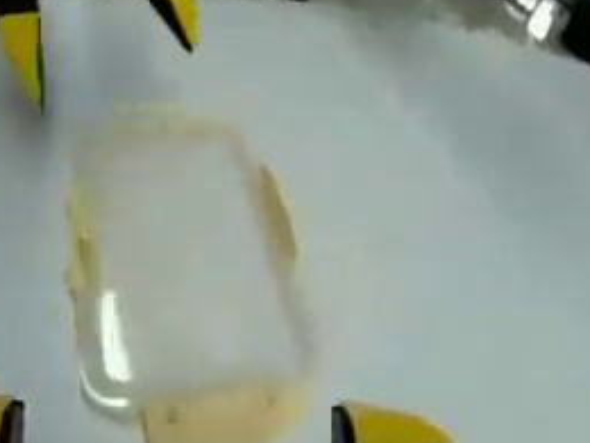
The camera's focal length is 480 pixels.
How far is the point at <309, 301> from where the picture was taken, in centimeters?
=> It's roughly 24.8 cm from the lens.
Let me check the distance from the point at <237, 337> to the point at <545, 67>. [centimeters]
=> 65.6 cm or so.
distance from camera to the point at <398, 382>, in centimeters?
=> 23.1 cm.
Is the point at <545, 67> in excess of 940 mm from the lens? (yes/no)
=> No
